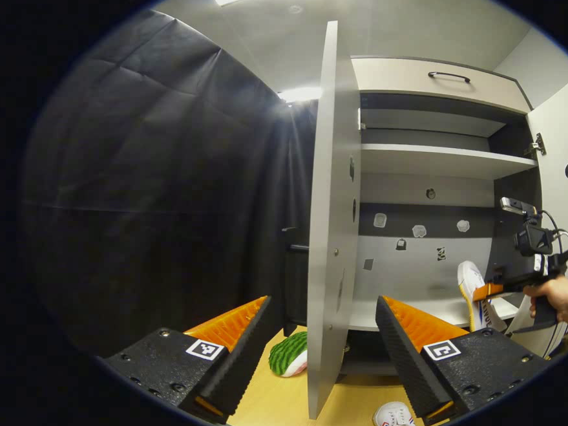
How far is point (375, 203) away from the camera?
592 mm

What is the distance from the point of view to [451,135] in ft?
1.539

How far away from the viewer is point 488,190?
41.2 cm

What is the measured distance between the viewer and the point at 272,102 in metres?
0.995

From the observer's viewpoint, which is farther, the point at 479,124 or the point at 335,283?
the point at 479,124

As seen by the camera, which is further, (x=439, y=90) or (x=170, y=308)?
(x=170, y=308)

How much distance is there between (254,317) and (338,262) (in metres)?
0.125

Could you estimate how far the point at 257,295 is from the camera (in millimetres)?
903

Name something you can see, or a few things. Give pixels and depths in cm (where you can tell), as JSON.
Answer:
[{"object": "wooden floor", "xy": [274, 399]}, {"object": "shoe", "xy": [470, 287]}, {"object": "handle", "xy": [449, 76], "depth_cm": 27.7}]

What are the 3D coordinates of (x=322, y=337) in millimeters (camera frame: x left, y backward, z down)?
(-30, -169, 141)

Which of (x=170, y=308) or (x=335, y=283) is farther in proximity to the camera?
(x=170, y=308)

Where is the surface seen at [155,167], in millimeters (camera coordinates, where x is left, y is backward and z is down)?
(367, -485, -137)

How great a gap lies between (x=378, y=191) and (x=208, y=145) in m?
0.601

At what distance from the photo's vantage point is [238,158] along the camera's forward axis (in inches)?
32.26

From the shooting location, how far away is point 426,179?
516 mm

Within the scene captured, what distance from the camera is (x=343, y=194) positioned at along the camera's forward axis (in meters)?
0.221

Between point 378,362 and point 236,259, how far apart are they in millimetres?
671

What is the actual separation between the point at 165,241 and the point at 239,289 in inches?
16.95
